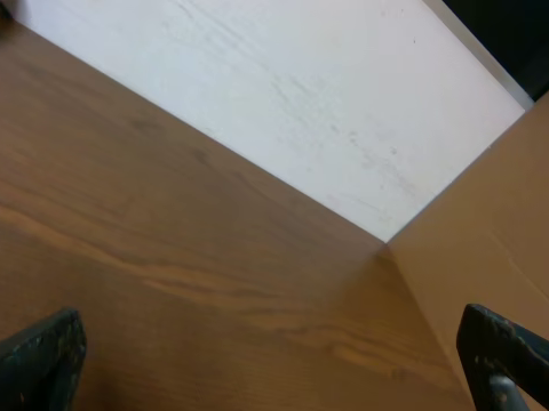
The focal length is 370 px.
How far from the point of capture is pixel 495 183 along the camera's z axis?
2.082ft

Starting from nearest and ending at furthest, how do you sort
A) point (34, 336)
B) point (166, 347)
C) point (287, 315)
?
point (34, 336) → point (166, 347) → point (287, 315)

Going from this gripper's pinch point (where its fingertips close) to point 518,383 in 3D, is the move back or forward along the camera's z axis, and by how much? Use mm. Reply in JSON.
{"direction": "back", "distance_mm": 23}

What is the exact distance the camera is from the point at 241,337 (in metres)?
0.33

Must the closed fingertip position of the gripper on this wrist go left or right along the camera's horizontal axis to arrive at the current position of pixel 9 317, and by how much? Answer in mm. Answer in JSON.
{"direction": "left", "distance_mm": 157}

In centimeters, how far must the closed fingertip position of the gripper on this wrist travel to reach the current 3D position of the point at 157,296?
22.8

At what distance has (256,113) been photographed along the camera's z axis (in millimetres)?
577

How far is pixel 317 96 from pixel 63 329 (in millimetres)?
541

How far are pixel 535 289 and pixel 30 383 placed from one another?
59.8 centimetres

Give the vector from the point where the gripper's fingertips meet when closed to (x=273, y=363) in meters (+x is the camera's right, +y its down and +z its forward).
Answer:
(0.002, 0.106, 0.234)

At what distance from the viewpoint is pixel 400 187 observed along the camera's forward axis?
703 mm

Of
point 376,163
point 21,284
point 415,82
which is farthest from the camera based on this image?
point 376,163

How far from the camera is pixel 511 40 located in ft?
1.87

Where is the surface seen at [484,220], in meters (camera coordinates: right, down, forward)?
(0.348, 0.026, 0.620)

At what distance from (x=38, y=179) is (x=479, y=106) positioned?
648 mm

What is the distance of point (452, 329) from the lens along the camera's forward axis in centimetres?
57.6

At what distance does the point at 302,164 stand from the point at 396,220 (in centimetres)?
24.5

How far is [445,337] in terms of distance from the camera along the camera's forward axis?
578 millimetres

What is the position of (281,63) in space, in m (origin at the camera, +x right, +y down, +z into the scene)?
(0.011, -0.207, 0.538)

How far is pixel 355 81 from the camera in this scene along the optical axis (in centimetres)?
57.0

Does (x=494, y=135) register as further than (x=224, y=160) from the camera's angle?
Yes

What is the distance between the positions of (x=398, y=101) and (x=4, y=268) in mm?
564

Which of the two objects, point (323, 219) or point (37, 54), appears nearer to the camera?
point (37, 54)

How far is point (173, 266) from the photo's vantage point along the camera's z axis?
0.33 m

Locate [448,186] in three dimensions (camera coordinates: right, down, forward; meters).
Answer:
(0.333, -0.036, 0.714)

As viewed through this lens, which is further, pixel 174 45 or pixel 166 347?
pixel 174 45

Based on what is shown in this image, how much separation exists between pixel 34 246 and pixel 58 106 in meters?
0.20
